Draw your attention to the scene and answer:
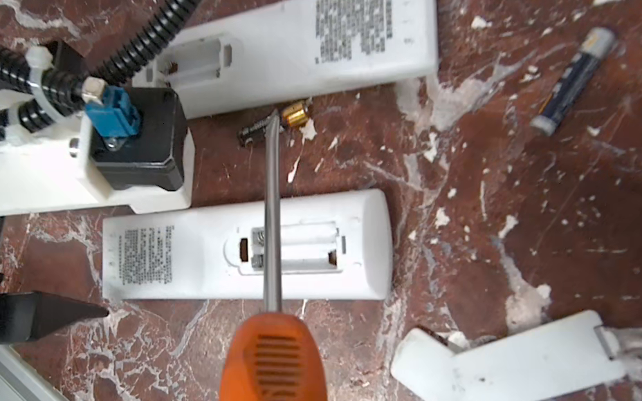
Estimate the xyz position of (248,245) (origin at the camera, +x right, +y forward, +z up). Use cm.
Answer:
(-4.0, 24.5, -2.2)

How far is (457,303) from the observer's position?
0.733 feet

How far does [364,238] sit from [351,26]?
0.098 m

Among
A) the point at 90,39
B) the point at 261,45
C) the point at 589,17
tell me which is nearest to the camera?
the point at 589,17

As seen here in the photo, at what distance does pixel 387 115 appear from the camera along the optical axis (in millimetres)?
244

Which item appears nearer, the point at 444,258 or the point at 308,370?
the point at 308,370

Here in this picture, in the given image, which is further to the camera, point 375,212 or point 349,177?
point 349,177

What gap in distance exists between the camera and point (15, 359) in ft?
1.082

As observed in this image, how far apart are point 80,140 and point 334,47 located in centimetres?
12.9

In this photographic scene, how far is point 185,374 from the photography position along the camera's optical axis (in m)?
0.274

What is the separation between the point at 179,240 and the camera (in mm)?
260

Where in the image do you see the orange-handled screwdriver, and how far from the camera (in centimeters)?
[272, 368], 9.3 centimeters

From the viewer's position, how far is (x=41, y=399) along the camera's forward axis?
1.031 ft

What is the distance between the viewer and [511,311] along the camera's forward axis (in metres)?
0.215

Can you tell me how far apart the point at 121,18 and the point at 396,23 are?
0.669 ft

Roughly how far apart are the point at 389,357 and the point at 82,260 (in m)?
0.220

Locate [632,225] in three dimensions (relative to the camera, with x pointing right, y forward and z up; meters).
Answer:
(0.123, 0.203, -0.010)

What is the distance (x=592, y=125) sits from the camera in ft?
0.695
